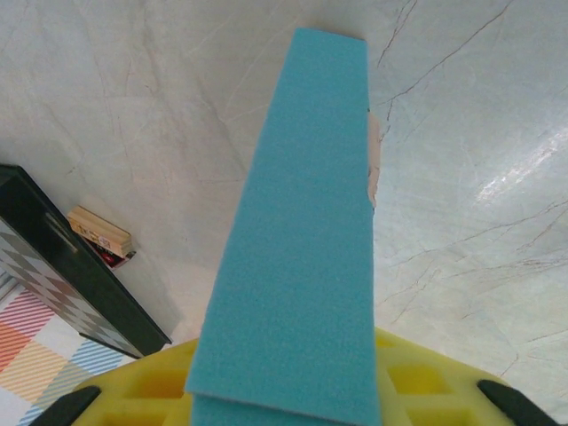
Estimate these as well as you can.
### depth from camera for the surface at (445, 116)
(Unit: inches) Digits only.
5.5

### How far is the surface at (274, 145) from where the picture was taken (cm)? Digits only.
9.1

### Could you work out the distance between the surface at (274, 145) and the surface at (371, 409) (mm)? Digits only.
63

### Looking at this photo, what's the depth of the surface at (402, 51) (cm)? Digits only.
12.9

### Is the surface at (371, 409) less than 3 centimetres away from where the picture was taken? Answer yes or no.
no

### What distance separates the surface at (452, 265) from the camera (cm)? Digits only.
19.6

